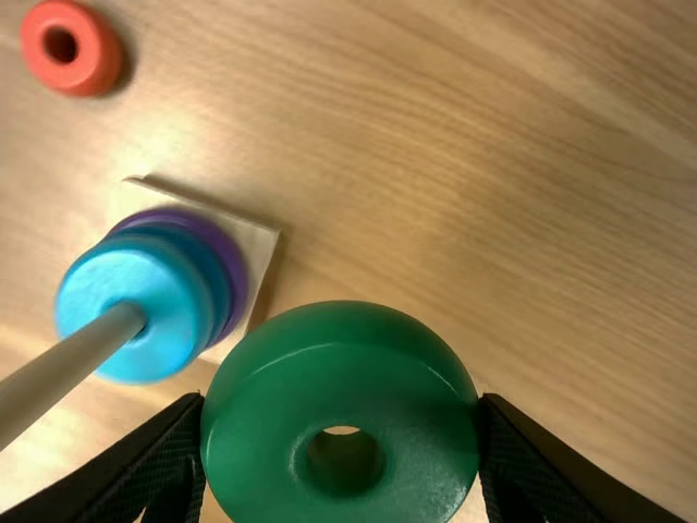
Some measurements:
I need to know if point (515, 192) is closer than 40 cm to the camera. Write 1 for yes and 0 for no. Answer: 1
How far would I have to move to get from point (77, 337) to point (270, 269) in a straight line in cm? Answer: 11.9 cm
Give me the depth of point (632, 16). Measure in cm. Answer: 21.0 cm
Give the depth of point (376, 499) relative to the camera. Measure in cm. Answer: 8.5 cm
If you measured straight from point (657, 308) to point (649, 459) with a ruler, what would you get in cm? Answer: 10.9 cm
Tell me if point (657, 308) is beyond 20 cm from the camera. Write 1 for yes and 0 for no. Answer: 1
